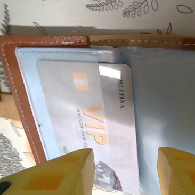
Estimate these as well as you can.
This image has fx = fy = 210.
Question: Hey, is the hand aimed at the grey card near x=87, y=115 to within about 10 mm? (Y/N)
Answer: N.

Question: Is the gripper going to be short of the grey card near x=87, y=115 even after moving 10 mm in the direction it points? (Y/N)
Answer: Y.

